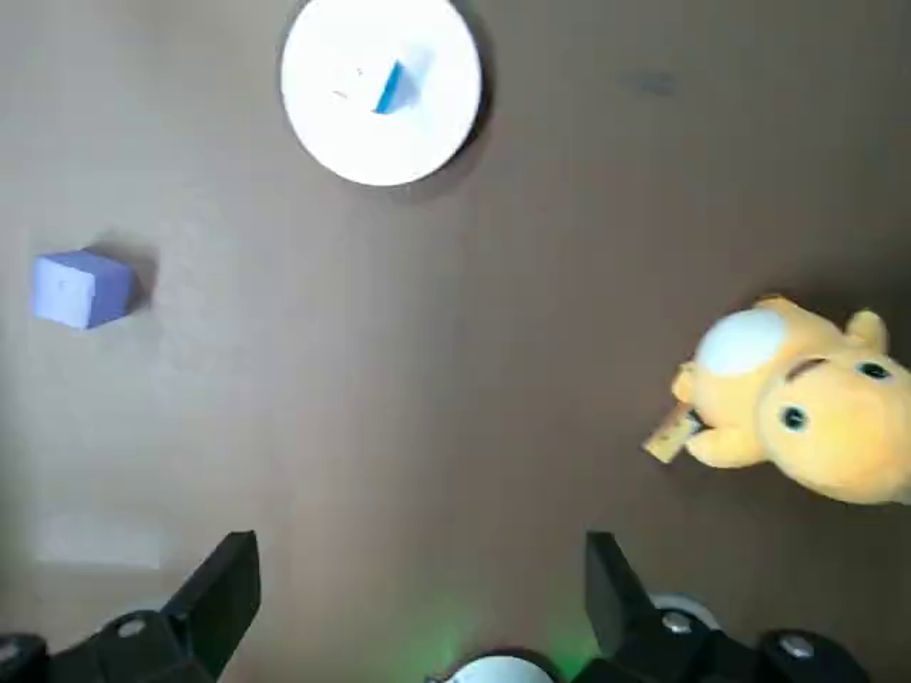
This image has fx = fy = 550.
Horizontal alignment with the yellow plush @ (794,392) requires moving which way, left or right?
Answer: right
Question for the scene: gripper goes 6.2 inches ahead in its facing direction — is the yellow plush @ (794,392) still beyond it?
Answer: yep
